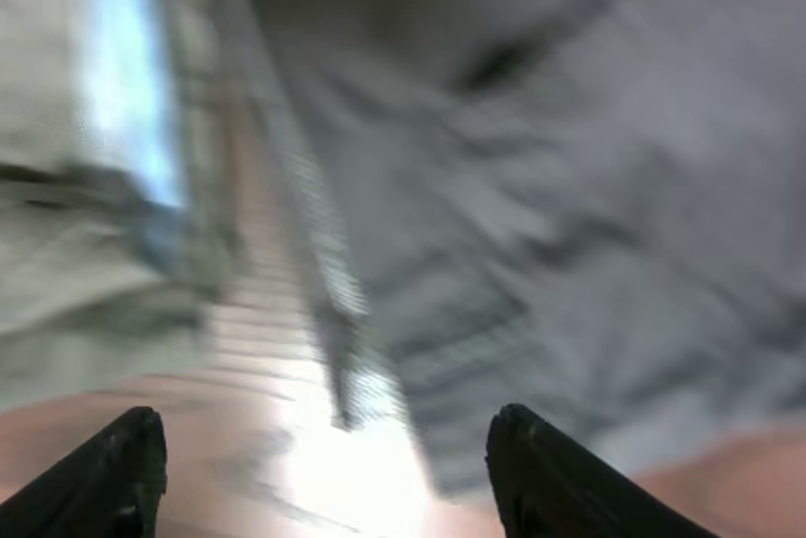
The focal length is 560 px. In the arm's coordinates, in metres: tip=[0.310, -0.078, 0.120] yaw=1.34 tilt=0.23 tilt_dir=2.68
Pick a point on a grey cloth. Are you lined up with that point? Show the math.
Grey cloth: at (609, 217)
Spot straight below the gripper: (307, 243)
Offset right in the picture ≈ 0.122 m
Offset up in the picture ≈ 0.011 m
Picture right, in the arm's axes = (cos(yaw), sin(yaw)) = (cos(1.34), sin(1.34)) = (0.229, 0.973)
Picture up, in the arm's axes = (-sin(yaw), cos(yaw)) = (-0.973, 0.229)
Move = offset right × picture right + offset up × picture up = 0.122 × (0.229, 0.973) + 0.011 × (-0.973, 0.229) = (0.017, 0.121) m
New position = tip + move = (0.310, -0.078) + (0.017, 0.121) = (0.327, 0.043) m
Distance to move = √(0.017² + 0.121²) = 0.122 m
Lined up (within 0.02 m)? 0.122 ≥ 0.02, so no
